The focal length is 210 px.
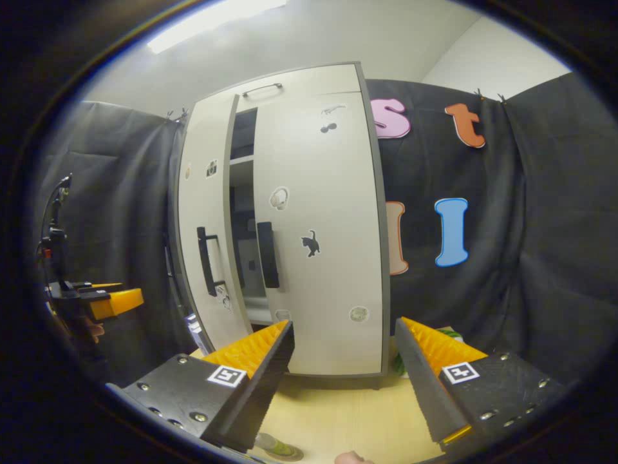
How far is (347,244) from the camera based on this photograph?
39.7 centimetres

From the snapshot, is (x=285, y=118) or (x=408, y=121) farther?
(x=408, y=121)

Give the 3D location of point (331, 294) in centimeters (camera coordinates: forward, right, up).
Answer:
(41.0, 4.5, -14.7)

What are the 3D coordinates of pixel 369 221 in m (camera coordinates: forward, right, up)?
(0.385, 0.115, 0.024)

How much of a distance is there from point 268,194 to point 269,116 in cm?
23.1

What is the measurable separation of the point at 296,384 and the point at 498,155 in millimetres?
1376

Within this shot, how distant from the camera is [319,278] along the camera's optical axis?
41.3 cm

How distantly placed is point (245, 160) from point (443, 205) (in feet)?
2.436

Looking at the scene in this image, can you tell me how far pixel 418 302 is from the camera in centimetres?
76.7

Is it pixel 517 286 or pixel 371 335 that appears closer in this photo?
pixel 371 335

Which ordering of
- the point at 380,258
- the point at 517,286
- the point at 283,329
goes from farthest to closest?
the point at 517,286, the point at 380,258, the point at 283,329

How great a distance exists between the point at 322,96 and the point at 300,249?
0.408 meters

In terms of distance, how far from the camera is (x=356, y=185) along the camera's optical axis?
38.7 centimetres

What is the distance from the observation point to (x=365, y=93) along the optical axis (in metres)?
0.380

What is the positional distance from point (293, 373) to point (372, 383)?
0.285 meters

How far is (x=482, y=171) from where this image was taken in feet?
2.077

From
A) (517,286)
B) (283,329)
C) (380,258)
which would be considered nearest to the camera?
(283,329)

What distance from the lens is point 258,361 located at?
0.088 meters

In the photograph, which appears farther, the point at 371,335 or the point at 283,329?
the point at 371,335

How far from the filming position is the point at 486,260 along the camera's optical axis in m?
0.665

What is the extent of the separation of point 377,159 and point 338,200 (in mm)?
127

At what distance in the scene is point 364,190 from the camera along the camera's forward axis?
0.384m

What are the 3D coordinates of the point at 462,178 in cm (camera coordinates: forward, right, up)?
(66.5, 63.1, 26.4)
